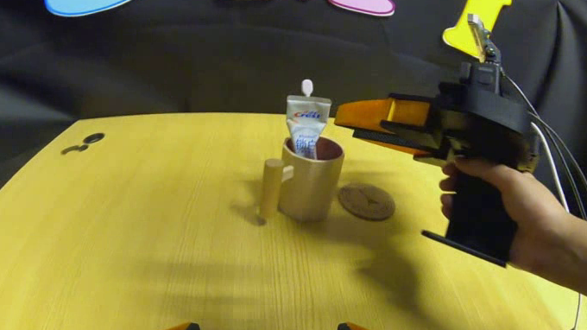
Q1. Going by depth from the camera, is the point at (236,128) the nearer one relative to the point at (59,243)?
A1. no

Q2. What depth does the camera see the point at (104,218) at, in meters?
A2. 0.310m

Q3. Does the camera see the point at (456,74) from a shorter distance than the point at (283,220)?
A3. no

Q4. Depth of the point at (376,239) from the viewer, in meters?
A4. 0.344m

